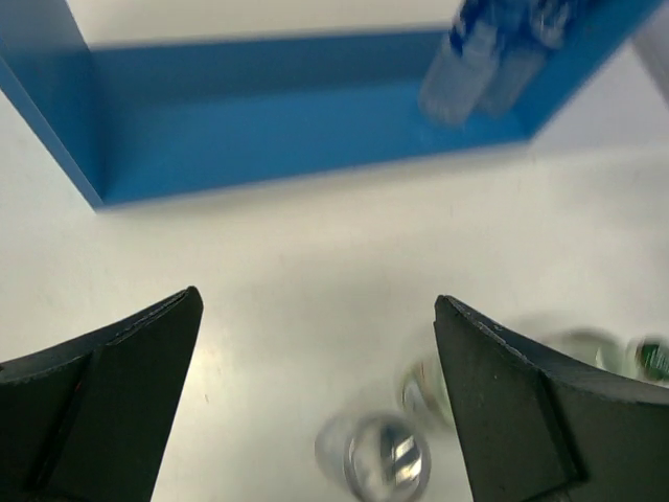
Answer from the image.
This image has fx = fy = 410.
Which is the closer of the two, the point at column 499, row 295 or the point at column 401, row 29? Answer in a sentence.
In the depth comparison of the point at column 499, row 295 and the point at column 401, row 29, the closer one is the point at column 499, row 295.
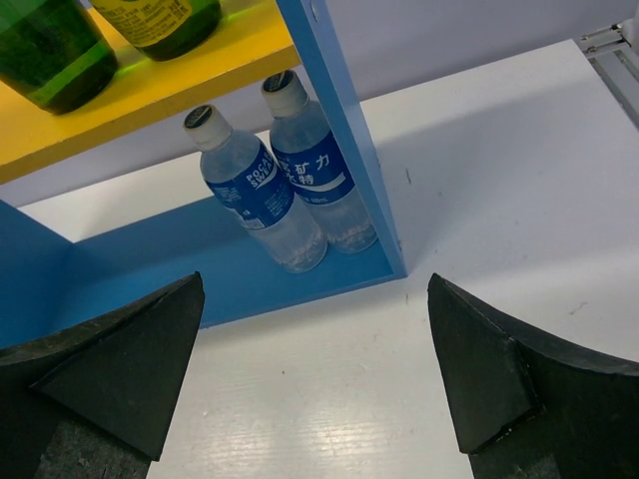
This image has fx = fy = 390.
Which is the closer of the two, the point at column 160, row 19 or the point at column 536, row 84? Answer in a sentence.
In the depth comparison of the point at column 160, row 19 and the point at column 536, row 84, the closer one is the point at column 160, row 19.
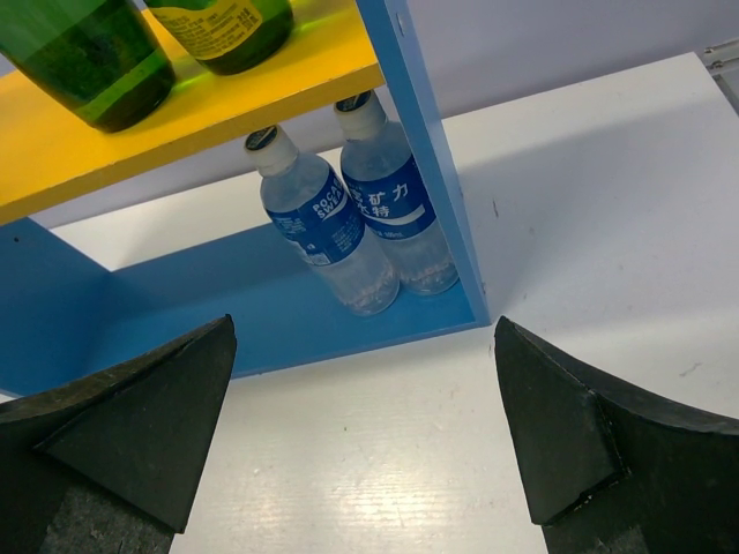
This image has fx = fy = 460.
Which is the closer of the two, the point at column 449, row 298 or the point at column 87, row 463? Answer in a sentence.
In the depth comparison of the point at column 449, row 298 and the point at column 87, row 463, the closer one is the point at column 87, row 463.
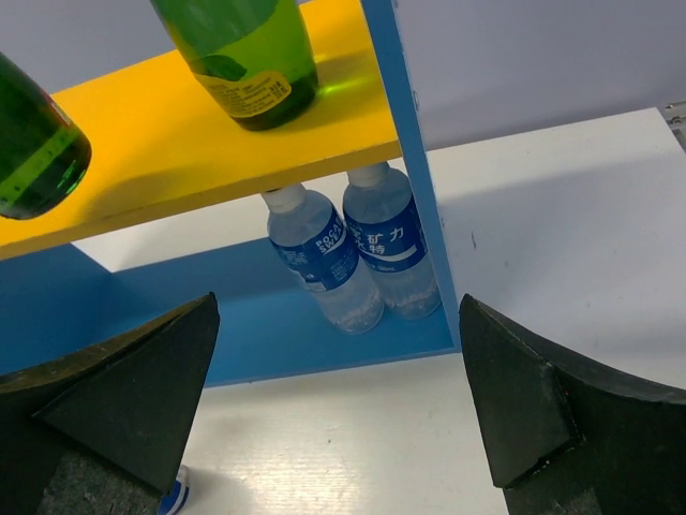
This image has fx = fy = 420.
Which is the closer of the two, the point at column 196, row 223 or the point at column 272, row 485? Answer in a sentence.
In the depth comparison of the point at column 196, row 223 and the point at column 272, row 485, the closer one is the point at column 272, row 485.
